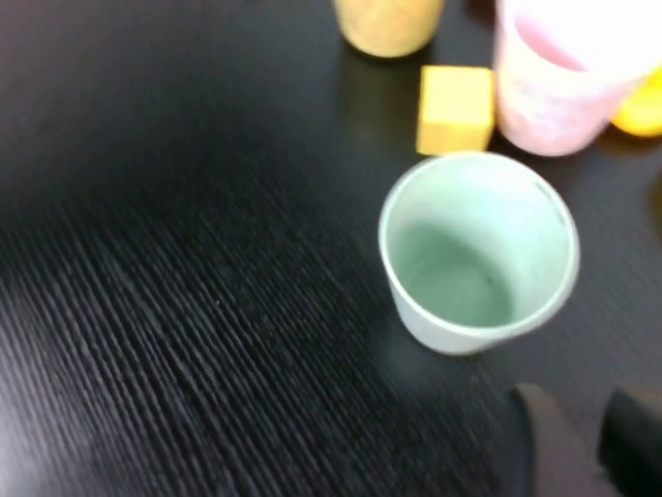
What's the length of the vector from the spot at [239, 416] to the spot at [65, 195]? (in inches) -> 6.9 in
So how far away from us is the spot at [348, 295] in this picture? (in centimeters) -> 34.8 cm
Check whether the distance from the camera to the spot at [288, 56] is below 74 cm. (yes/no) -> yes
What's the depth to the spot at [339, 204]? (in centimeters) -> 36.9 cm
